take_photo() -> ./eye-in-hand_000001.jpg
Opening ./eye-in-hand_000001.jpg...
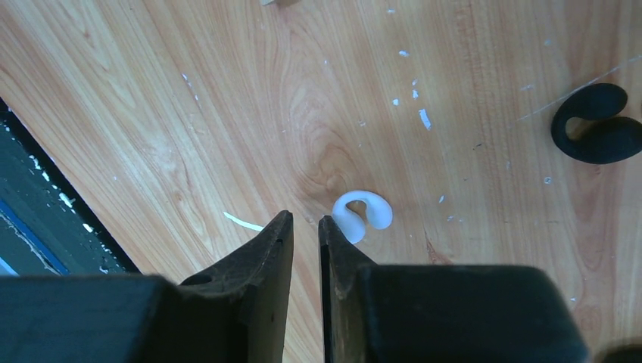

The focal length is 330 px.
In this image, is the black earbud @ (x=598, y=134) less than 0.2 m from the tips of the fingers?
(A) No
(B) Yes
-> (B)
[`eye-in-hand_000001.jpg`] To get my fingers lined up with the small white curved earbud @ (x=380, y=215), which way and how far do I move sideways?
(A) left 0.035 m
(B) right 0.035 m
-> (B)
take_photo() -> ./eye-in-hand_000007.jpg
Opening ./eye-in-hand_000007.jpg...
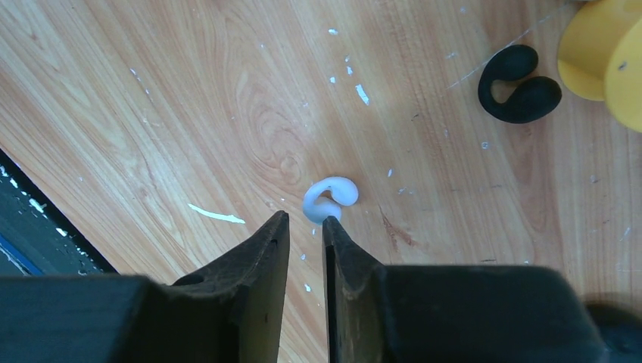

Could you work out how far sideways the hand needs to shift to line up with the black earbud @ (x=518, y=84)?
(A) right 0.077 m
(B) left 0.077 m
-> (A)
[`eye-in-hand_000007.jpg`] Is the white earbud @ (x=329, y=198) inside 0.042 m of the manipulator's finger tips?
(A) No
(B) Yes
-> (B)
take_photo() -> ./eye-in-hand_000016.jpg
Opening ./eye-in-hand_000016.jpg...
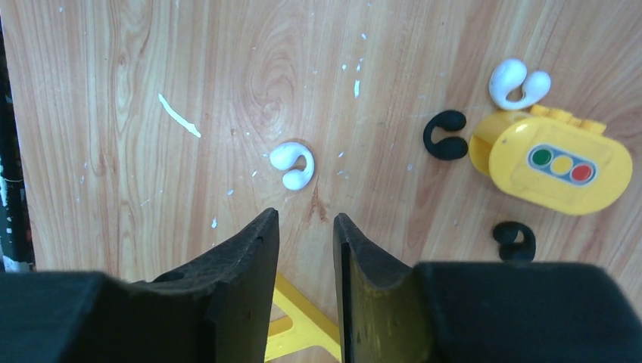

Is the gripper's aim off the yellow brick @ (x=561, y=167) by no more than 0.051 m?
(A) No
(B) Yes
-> (A)
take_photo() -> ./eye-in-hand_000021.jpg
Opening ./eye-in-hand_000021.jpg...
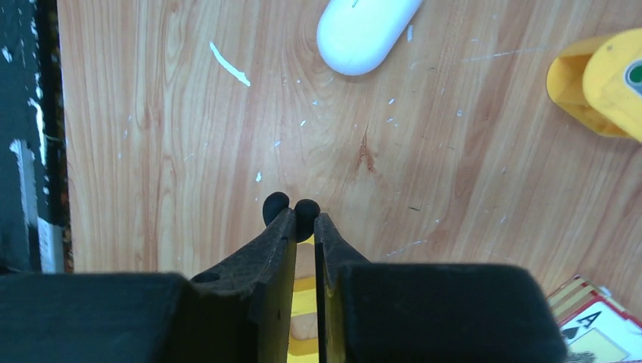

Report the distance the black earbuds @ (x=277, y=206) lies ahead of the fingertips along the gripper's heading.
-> 0.008 m
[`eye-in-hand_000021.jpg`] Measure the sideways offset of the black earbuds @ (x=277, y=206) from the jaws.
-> left 0.013 m
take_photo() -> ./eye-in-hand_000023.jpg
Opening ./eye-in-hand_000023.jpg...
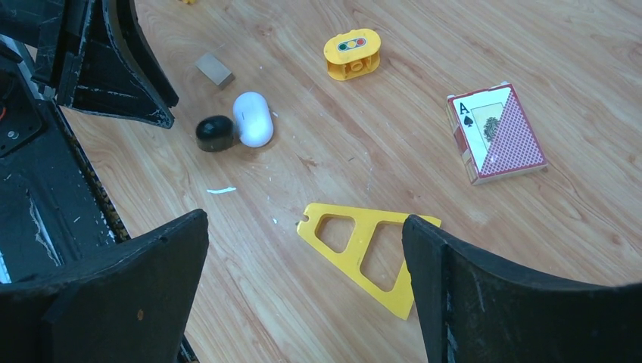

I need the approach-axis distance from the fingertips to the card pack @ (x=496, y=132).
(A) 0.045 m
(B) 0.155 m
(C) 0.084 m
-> (B)
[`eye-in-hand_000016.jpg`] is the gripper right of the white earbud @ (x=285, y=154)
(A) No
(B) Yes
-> (B)
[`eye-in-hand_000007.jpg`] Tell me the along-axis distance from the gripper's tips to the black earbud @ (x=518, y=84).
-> 0.018 m
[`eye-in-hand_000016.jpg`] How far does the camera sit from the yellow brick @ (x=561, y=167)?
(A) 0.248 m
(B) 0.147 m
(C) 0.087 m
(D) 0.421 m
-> (B)
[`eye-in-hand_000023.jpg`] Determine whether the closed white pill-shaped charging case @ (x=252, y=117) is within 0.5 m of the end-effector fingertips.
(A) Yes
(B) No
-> (A)
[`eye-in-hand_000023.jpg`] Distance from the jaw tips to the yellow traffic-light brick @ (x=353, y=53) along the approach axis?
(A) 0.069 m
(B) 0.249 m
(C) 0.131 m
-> (B)
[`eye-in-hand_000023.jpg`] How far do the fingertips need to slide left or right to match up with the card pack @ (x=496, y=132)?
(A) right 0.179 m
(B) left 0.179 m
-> (A)
